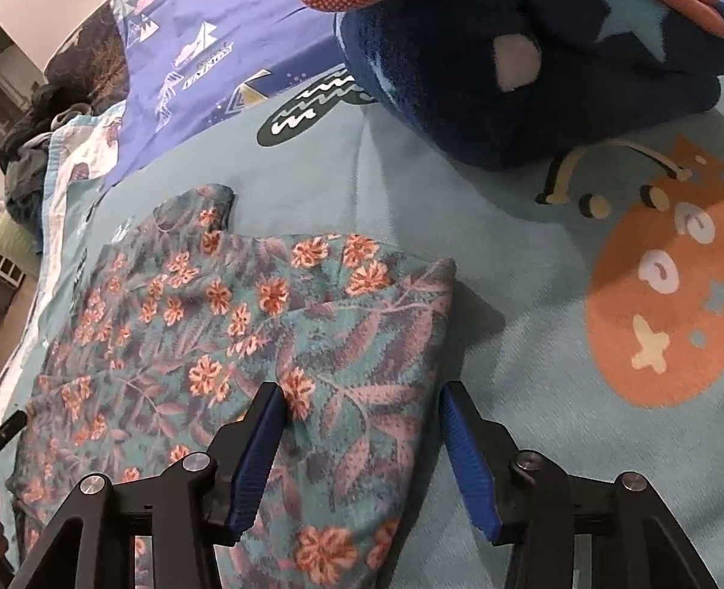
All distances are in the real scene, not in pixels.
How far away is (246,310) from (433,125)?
119 mm

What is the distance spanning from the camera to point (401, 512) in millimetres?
94

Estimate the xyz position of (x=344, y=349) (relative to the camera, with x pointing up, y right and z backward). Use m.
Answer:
(-0.017, -0.006, -0.118)

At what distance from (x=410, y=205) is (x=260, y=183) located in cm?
11.6

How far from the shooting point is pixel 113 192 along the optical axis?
538 millimetres

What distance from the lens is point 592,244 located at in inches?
4.71

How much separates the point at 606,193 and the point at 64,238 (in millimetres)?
1116

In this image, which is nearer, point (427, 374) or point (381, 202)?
point (427, 374)

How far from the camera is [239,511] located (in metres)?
0.07

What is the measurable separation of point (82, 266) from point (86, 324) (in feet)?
1.28

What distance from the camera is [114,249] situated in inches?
11.45

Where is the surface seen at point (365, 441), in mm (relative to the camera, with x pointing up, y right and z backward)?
(-42, 1, -99)

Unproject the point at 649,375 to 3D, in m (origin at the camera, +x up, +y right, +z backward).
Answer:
(-0.026, 0.091, -0.090)

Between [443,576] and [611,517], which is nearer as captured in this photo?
[611,517]

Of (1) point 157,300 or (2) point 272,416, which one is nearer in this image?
(2) point 272,416

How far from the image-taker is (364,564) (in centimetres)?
8.4

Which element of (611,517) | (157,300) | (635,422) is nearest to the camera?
(611,517)

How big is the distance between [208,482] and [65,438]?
22.2 cm

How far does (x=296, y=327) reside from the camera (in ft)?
0.43

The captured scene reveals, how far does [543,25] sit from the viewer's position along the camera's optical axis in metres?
0.10

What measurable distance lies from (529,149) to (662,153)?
0.07m

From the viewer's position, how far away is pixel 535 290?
122mm

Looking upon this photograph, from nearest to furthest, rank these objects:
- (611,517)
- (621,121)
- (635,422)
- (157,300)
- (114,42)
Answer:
(611,517) < (635,422) < (621,121) < (157,300) < (114,42)
